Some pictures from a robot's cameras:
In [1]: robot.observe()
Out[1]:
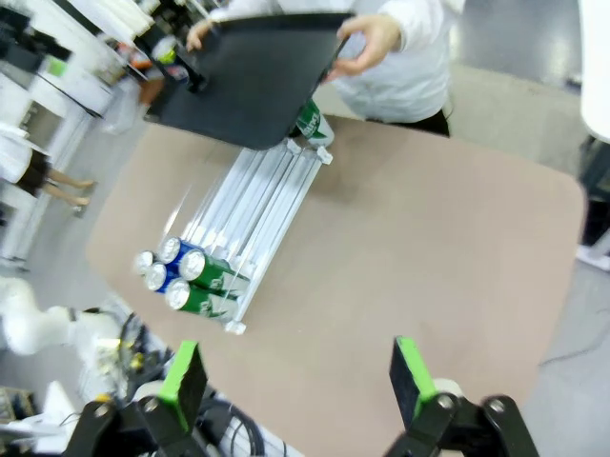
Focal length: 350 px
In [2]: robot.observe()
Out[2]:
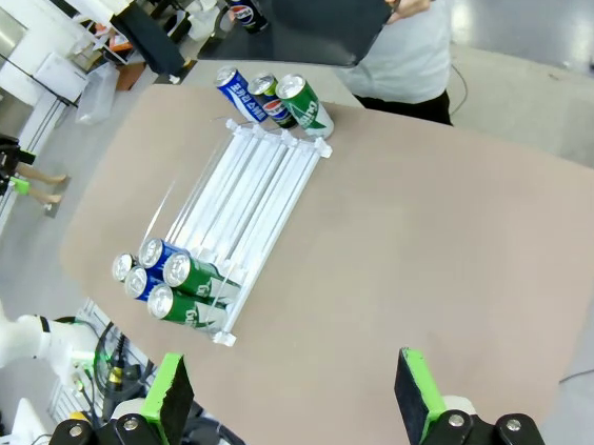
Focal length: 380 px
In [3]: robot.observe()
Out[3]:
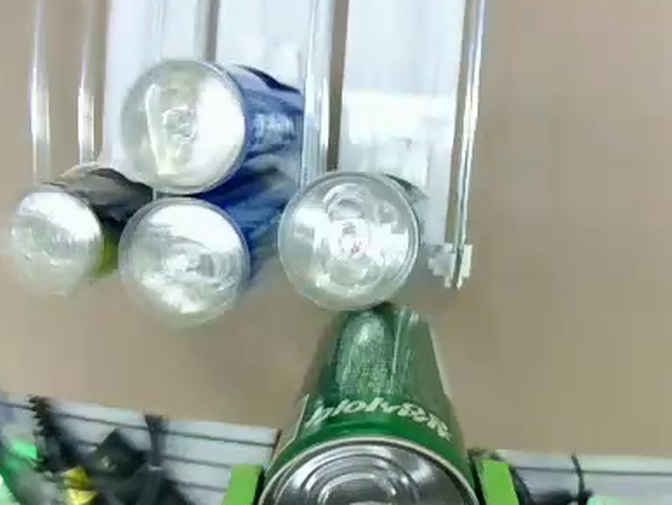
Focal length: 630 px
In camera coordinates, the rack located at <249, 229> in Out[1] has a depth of 0.682 metres.
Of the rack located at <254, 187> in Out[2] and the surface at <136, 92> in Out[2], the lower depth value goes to the rack located at <254, 187> in Out[2].
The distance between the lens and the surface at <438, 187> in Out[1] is 0.548 metres.
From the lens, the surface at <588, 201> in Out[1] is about 1.112 metres away.
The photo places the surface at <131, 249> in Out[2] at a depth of 0.813 metres.
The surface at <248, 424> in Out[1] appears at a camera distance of 0.698 metres.
